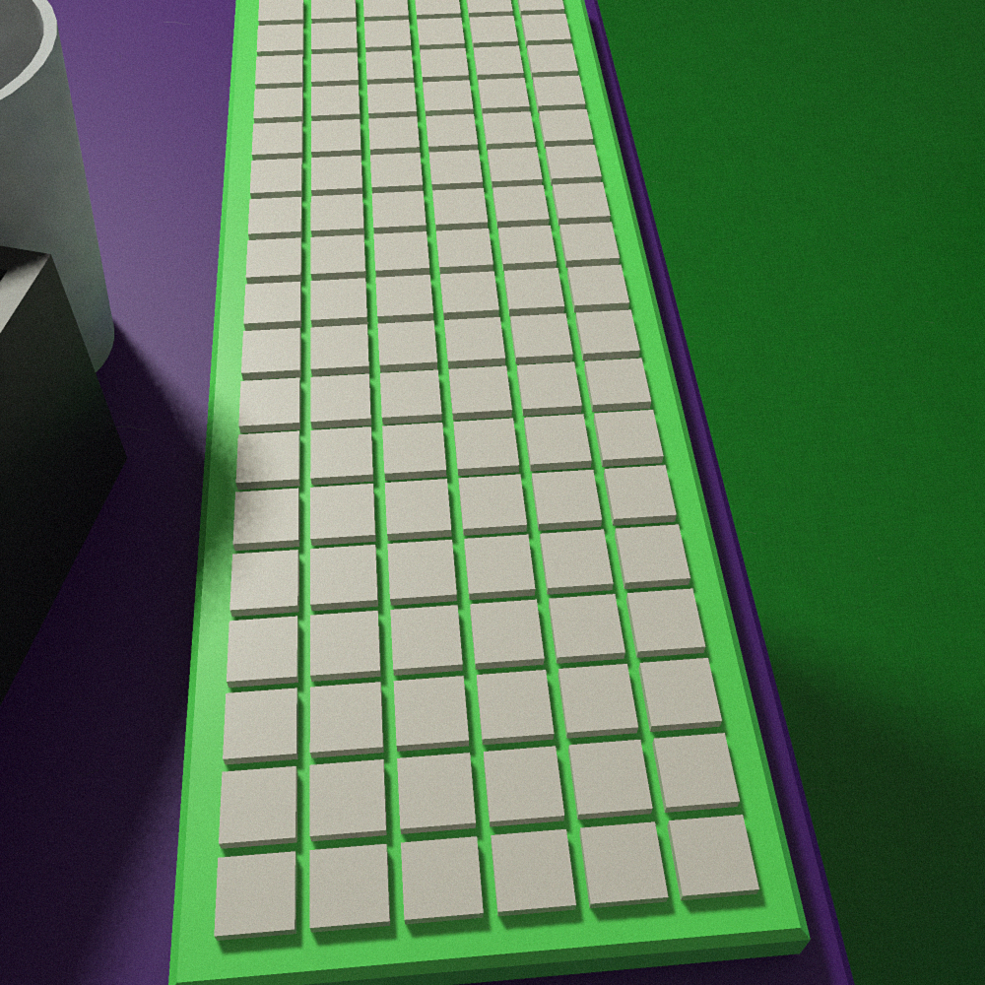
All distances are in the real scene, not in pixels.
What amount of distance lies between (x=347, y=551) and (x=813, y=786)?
3.143ft

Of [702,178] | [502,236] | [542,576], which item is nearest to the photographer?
[542,576]

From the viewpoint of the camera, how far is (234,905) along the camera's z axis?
0.24m

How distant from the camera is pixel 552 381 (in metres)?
0.33

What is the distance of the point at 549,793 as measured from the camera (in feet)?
0.85

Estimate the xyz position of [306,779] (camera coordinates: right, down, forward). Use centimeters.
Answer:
(-4.1, 6.3, 26.3)

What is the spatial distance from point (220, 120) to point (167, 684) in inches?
8.76

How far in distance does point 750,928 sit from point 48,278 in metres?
0.21

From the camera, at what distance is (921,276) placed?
157.3 cm

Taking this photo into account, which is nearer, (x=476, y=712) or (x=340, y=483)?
(x=476, y=712)

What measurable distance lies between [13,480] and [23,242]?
6.4 centimetres

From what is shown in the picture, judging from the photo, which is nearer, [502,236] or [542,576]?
[542,576]

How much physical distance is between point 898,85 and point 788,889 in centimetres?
181.0

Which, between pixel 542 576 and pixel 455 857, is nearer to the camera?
pixel 455 857

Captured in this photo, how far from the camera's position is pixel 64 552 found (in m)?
0.31

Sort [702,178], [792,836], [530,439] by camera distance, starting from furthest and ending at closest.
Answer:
[702,178] → [530,439] → [792,836]

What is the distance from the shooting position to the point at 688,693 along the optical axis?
0.897 feet

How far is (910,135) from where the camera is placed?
68.91 inches

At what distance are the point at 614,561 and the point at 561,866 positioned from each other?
3.12 inches

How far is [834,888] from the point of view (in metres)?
1.09

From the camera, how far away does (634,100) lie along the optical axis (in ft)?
5.88

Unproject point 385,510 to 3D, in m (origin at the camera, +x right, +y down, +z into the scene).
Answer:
(-0.027, 0.005, 0.307)

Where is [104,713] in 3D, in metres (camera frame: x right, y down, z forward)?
(-0.093, 0.053, 0.287)
